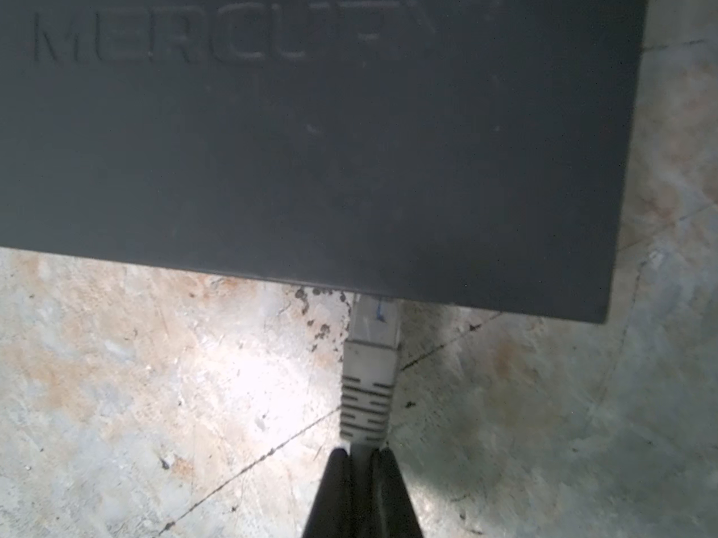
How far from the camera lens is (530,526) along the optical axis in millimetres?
104

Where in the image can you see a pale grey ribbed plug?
(368, 380)

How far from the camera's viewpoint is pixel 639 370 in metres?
0.095

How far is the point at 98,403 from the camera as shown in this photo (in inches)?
5.13

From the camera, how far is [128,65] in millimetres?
87

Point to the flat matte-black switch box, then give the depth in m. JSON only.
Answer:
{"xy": [271, 122], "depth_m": 0.082}

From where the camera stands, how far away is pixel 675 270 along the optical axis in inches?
3.59

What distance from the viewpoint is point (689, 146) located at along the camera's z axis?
8.8 centimetres

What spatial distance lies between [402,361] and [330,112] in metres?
0.063

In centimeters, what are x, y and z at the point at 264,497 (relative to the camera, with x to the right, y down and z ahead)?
(-2.9, 6.5, 12.0)

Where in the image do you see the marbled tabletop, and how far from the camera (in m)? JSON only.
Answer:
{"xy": [34, 387], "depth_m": 0.135}

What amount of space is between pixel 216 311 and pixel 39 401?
0.077 meters

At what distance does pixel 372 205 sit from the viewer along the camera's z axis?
0.265ft

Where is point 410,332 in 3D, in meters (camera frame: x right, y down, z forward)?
(0.014, 0.016, 0.105)

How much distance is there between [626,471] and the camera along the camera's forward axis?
0.321ft

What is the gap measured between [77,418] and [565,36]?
0.173 m

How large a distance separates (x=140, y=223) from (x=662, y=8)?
0.130 metres

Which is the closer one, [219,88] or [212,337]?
[219,88]
